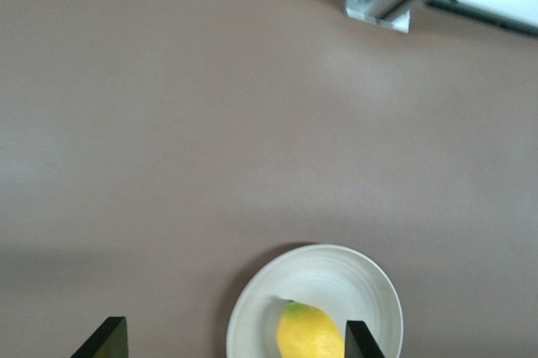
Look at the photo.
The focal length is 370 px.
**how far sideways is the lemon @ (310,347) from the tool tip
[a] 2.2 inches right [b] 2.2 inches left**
[a]

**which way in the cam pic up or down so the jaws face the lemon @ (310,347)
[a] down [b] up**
[a]

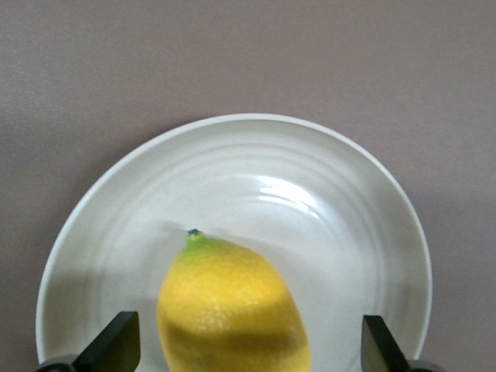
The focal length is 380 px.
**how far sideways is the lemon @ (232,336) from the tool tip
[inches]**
0.2 inches left.

